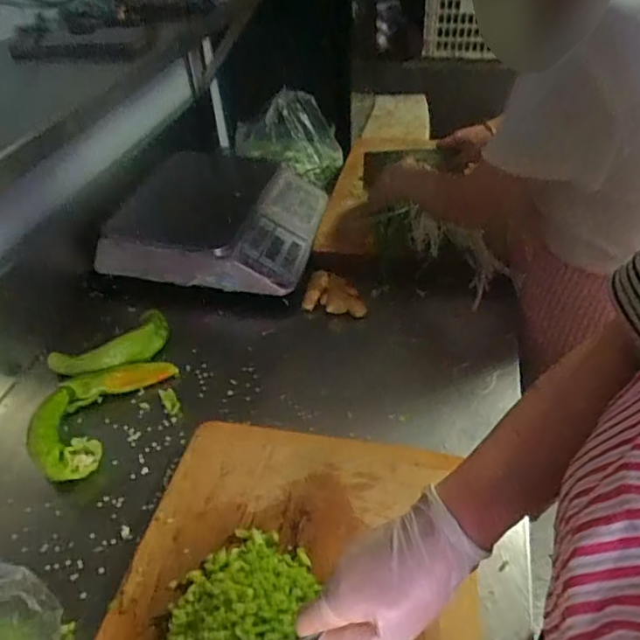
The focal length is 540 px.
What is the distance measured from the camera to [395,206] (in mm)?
1020

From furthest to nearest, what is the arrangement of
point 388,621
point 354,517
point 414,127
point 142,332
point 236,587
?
point 414,127
point 142,332
point 354,517
point 236,587
point 388,621

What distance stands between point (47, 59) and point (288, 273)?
17.75 inches

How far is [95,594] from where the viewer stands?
0.563m

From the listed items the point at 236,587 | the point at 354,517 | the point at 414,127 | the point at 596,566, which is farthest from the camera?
the point at 414,127

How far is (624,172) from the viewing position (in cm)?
65.8

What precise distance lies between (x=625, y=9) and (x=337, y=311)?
533 millimetres

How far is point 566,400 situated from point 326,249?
1.983 feet

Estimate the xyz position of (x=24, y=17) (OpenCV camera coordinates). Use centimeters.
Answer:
(-53.1, -54.3, 96.6)

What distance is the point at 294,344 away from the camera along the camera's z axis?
0.868 metres

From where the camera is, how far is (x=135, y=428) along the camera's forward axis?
2.417ft

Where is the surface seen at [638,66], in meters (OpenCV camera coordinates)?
(0.358, -0.284, 0.605)

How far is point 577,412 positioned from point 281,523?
0.327 metres

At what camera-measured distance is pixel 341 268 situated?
0.919m

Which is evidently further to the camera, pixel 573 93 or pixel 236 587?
pixel 573 93

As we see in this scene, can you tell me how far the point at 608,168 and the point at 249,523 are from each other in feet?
1.932

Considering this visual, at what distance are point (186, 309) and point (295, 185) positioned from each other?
1.092ft

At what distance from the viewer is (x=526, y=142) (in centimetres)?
66.2

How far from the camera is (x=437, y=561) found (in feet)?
1.216

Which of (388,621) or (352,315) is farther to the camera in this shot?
(352,315)

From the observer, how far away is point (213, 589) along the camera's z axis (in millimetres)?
501

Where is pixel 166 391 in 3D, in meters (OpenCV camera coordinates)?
(-0.217, 0.101, 0.760)
